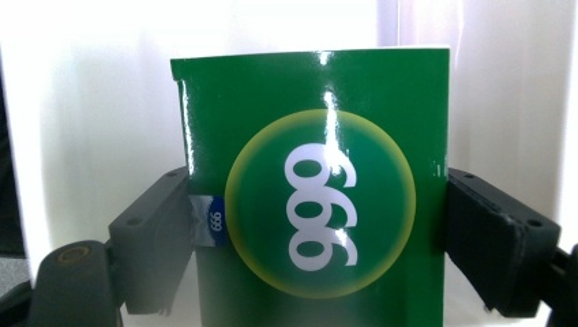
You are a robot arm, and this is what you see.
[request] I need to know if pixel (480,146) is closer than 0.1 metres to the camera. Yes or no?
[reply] no
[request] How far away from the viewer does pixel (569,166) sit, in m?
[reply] approx. 0.220 metres
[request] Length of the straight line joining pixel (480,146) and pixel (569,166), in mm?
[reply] approx. 67 millimetres
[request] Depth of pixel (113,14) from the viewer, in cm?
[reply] approx. 22.4 centimetres
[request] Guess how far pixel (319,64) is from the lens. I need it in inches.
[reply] approx. 3.0 inches
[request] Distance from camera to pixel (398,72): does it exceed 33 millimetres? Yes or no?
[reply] yes
